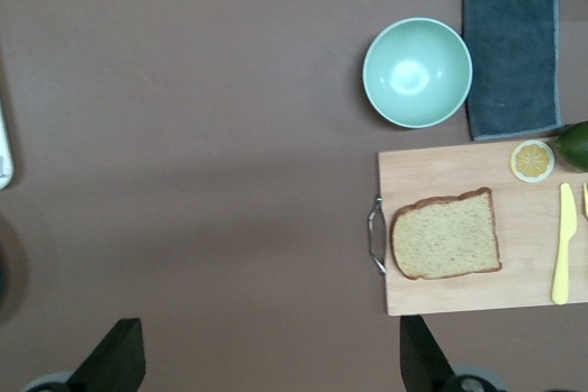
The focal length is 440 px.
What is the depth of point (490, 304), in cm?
61.4
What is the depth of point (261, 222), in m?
0.62
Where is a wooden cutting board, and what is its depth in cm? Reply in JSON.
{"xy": [413, 174], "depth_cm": 59.0}
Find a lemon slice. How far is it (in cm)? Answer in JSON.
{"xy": [532, 157], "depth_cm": 58.0}
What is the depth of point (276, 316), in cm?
63.4
